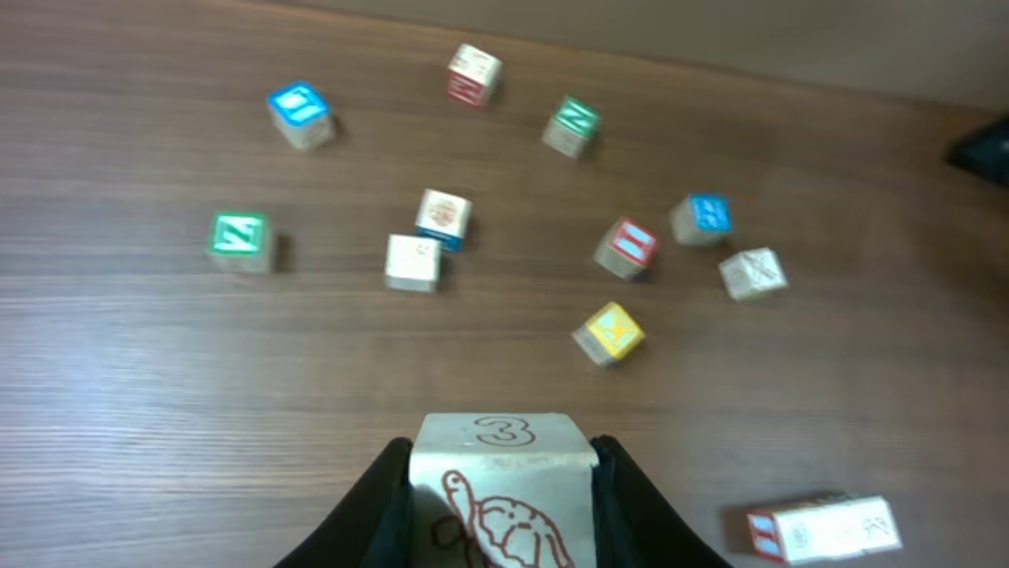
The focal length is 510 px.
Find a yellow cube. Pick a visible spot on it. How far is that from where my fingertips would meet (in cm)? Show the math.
Where the fingertips would meet: pixel (500, 466), depth ≈ 9.5 cm
Yellow cube: pixel (610, 333), depth ≈ 35.2 cm
Ahead = object depth − fingertip depth = 35.2 − 9.5 = 25.7 cm
Right of the fingertips ≈ 7.3 cm
Down from the fingertips ≈ -0.1 cm
Straight-line distance = √(ahead² + right² + down²) = √(25.7² + 7.3² + (-0.1)²) = 26.7 cm
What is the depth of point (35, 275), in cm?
32.1
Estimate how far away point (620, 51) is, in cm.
48.4
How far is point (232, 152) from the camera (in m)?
0.38
